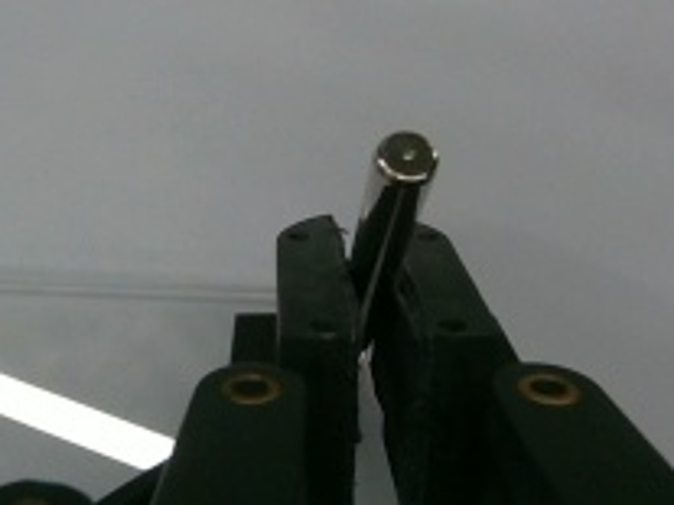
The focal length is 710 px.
Q1. depth from camera for the surface at (239, 203)
Answer in inches. Round it. Just the number.
A1. 6

Q2. depth from camera for the surface at (99, 177)
Answer in inches. Round it. Just the number.
A2. 6

Q3. depth from camera for the surface at (66, 421)
Answer in inches. Round it. Just the number.
A3. 5

